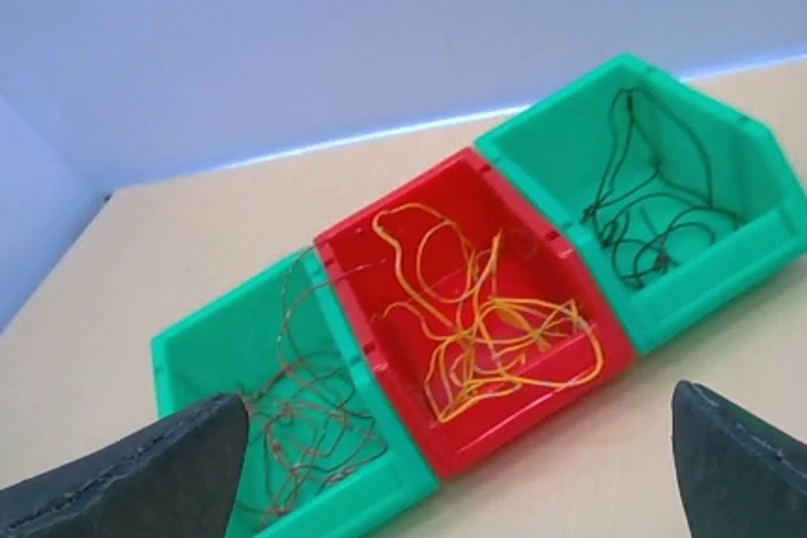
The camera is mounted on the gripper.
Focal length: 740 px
**How wide is the red bin where the fingers would close on it (centimetres)? Digits only.**
11.9

**What distance separates the red bin from the camera (centimetres)? Digits only.**
37.5

